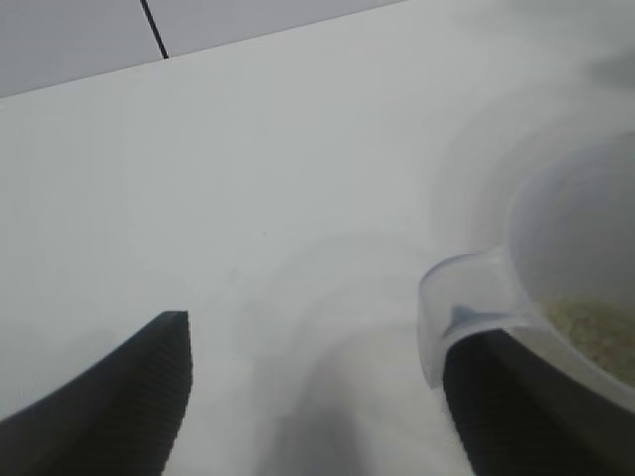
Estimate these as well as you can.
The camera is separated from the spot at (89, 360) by 19.8 centimetres.
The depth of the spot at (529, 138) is 24.9 centimetres.
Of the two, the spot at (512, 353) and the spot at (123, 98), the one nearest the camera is the spot at (512, 353).
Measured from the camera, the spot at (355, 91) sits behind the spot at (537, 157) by 6.2 centimetres.
